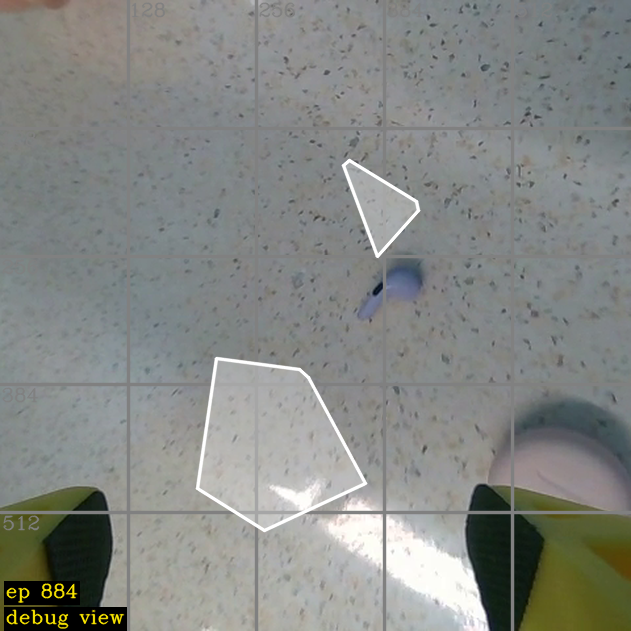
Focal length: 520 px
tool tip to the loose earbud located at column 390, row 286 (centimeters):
14.8
